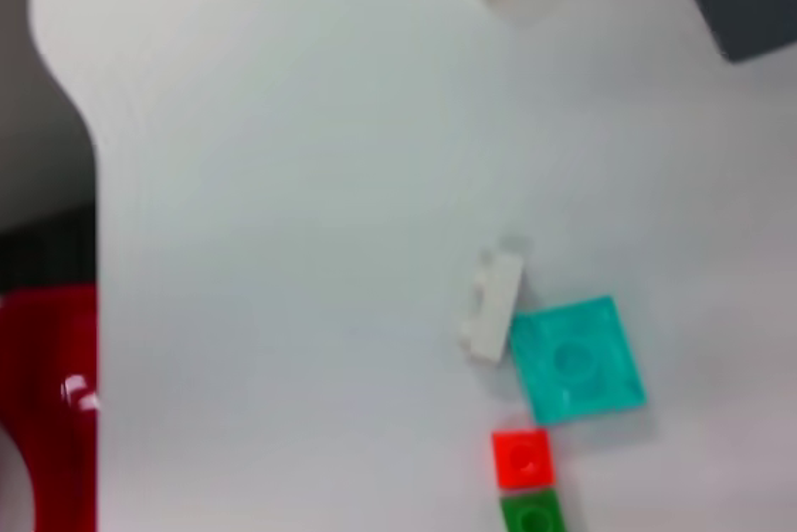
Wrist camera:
Given the blue block @ [572, 351] and the small red block @ [524, 464], the object that is smaller in reality is the small red block.
Toward the blue block @ [572, 351], the small red block @ [524, 464] must move in the image in this vertical direction: up.
For the small red block @ [524, 464] to be centred across the width of the image, it must move to the left.
